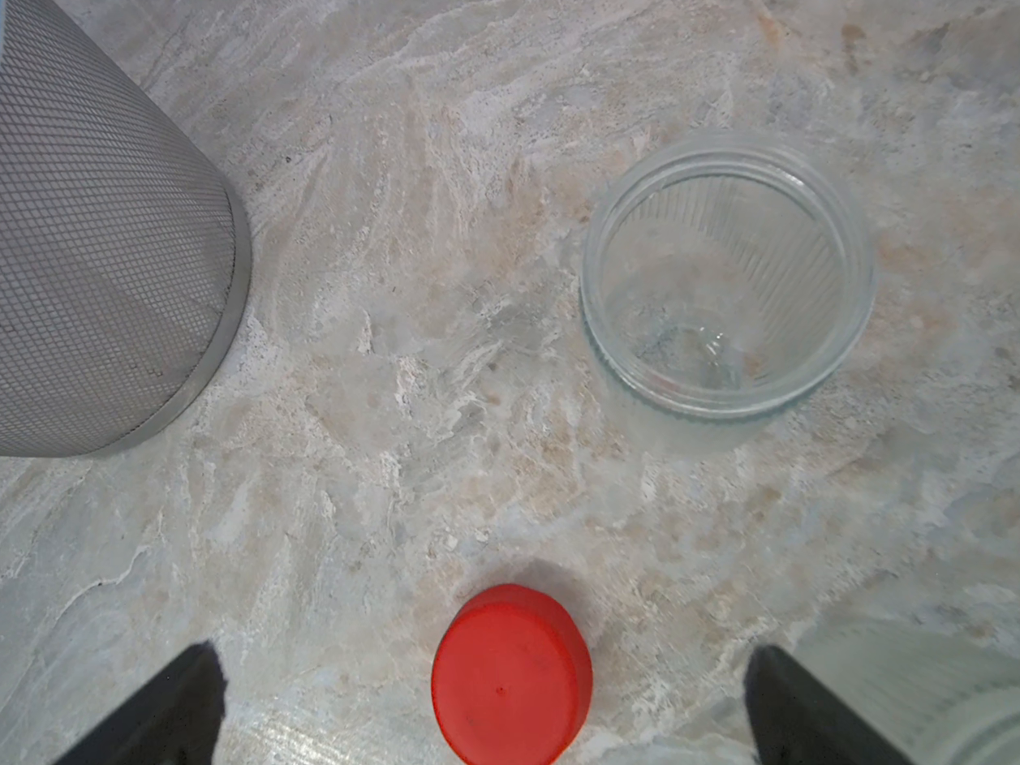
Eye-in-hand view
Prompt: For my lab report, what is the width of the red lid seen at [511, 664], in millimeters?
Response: 67 mm.

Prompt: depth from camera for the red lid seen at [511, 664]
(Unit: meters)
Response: 0.236 m.

